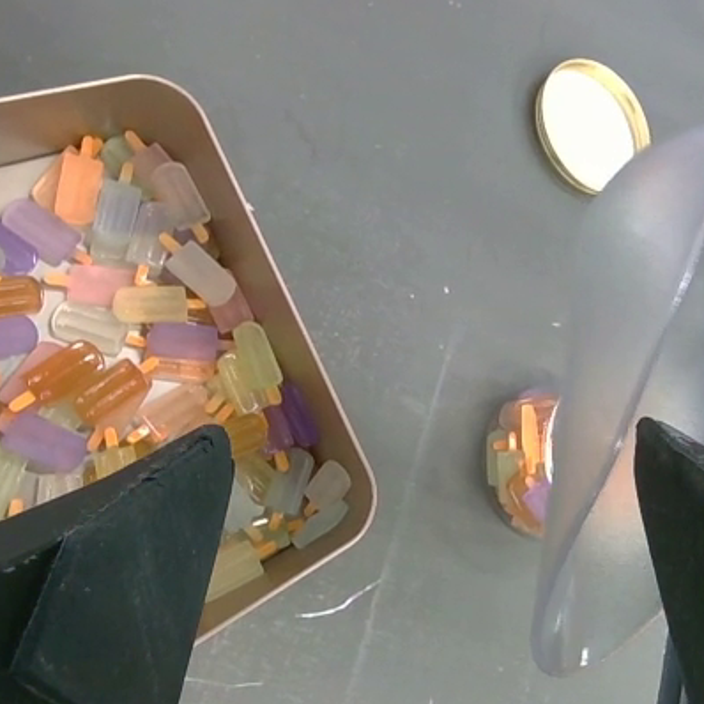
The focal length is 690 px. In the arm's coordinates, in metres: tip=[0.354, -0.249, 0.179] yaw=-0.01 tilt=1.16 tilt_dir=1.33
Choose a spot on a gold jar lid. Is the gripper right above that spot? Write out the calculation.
Gold jar lid: pixel (589, 115)
Spot straight below the gripper: (262, 475)
Gap right in the picture ≈ 0.192 m
Gap up in the picture ≈ 0.223 m
Picture right, in the arm's axes = (cos(yaw), sin(yaw)) = (cos(-0.01), sin(-0.01)) = (1.000, -0.010)
Picture up, in the arm's axes = (-sin(yaw), cos(yaw)) = (0.010, 1.000)
Move = gap right * picture right + gap up * picture up = 0.192 * (1.000, -0.010) + 0.223 * (0.010, 1.000) = (0.194, 0.221) m
Target = tip + move = (0.354, -0.249) + (0.194, 0.221) = (0.548, -0.028) m
Length of the move = sqrt(0.194^2 + 0.221^2) = 0.294 m
Lined up (within 0.02 m)? 0.294 >= 0.02, so no
